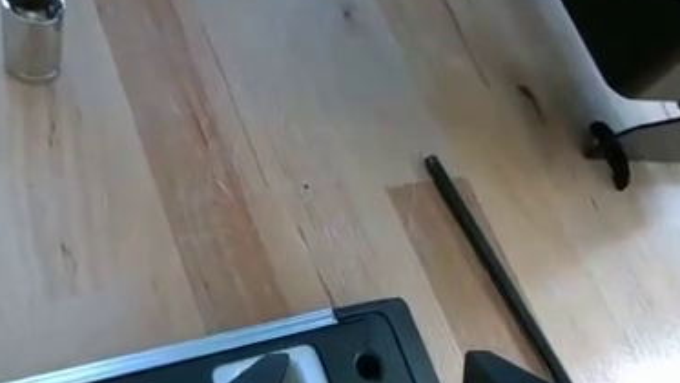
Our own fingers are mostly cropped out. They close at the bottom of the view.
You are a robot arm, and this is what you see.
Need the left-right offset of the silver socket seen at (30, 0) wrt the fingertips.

left by 9.8 cm

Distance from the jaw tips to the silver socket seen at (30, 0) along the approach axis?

about 9.3 cm

